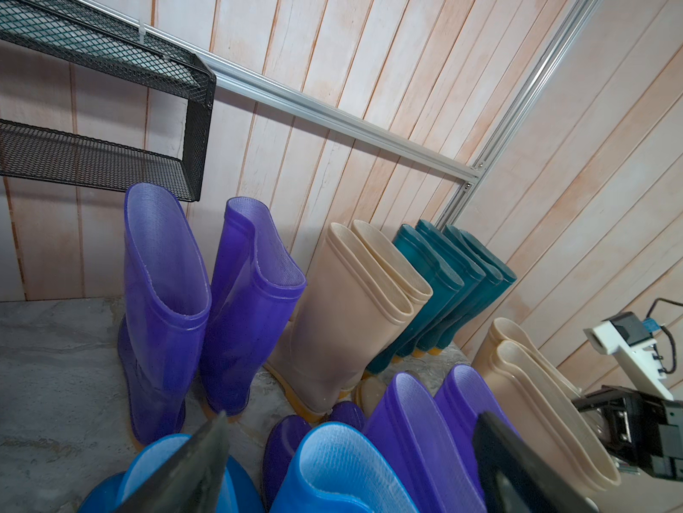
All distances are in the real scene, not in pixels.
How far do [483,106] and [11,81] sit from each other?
815 mm

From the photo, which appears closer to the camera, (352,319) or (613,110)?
(352,319)

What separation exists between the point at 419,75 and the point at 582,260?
0.53m

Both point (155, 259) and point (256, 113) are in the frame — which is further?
point (256, 113)

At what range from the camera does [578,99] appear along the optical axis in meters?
0.65

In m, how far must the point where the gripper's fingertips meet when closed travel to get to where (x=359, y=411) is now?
0.39

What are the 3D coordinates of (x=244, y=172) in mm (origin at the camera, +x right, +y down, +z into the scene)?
(-171, -139, 515)

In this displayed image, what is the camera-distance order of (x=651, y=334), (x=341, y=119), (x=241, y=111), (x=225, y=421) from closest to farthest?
(x=225, y=421) < (x=651, y=334) < (x=241, y=111) < (x=341, y=119)

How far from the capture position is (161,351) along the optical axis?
0.23m

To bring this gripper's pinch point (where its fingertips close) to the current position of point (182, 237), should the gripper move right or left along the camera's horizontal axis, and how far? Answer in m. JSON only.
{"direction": "left", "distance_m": 0.142}

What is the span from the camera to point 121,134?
0.40m

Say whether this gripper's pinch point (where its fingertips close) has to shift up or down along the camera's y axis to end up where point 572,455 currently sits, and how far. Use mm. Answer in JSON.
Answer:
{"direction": "down", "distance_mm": 143}

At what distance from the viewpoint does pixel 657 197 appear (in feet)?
1.80

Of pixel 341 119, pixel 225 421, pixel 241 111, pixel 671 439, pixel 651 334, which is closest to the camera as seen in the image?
pixel 225 421

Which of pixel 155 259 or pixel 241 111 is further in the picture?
pixel 241 111

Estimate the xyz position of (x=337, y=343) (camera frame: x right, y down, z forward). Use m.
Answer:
(-0.005, 0.106, 0.374)

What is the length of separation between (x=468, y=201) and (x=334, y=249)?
0.62 meters

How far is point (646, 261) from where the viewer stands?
1.835 ft

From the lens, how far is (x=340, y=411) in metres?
0.45

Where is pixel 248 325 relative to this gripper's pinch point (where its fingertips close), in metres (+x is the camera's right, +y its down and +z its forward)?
(-0.098, 0.014, 0.201)

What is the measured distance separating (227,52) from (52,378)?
0.46 m

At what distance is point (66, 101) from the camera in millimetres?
356

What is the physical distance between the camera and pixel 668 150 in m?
0.54

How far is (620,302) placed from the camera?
23.26 inches

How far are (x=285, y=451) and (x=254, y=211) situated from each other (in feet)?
0.94

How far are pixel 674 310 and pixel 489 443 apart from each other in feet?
2.47

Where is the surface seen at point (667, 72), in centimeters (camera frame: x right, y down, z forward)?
(63.5, -33.6, 54.2)
